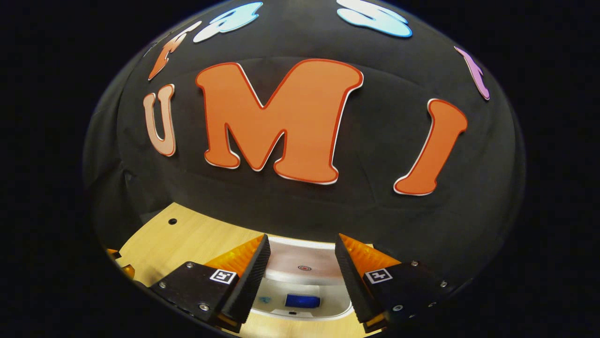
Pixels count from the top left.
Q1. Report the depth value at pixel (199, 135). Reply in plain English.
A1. Pixel (199, 135) appears at a camera distance of 301 millimeters.

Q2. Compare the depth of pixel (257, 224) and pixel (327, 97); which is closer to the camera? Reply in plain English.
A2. Comparing pixel (257, 224) with pixel (327, 97), the nearer to the camera is pixel (327, 97).

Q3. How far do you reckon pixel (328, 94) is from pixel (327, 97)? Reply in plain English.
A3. Measured point to point, pixel (328, 94) and pixel (327, 97) are 7 millimeters apart.

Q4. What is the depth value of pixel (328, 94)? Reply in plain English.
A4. The image puts pixel (328, 94) at a depth of 219 millimeters.

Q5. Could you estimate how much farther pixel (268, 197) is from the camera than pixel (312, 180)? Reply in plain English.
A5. The depth of pixel (268, 197) exceeds that of pixel (312, 180) by 61 millimeters.

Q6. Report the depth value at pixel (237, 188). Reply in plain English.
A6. The depth of pixel (237, 188) is 387 millimeters.

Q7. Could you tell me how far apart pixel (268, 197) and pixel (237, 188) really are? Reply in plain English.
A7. Going straight from pixel (268, 197) to pixel (237, 188) covers 91 millimeters.

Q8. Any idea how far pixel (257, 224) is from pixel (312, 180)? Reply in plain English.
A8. The direct distance between pixel (257, 224) and pixel (312, 180) works out to 304 millimeters.

